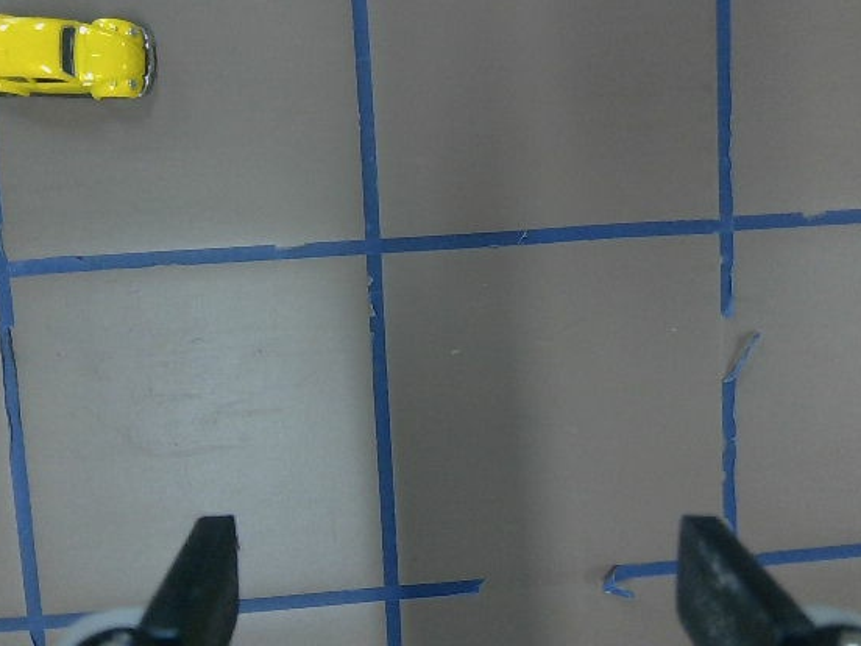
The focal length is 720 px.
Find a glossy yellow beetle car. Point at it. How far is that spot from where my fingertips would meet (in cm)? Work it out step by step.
Where the fingertips would meet: pixel (451, 533), depth ≈ 16.0 cm
Glossy yellow beetle car: pixel (102, 60), depth ≈ 43.4 cm
Forward = object depth - fingertip depth = 43.4 - 16.0 = 27.4 cm
Right of the fingertips ≈ -18.8 cm
Down from the fingertips ≈ -18.6 cm
Distance = √(forward² + right² + down²) = √(27.4² + (-18.8)² + (-18.6)²) = 38.1 cm
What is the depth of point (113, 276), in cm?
47.3
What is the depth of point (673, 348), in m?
0.50
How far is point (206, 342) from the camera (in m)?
0.48
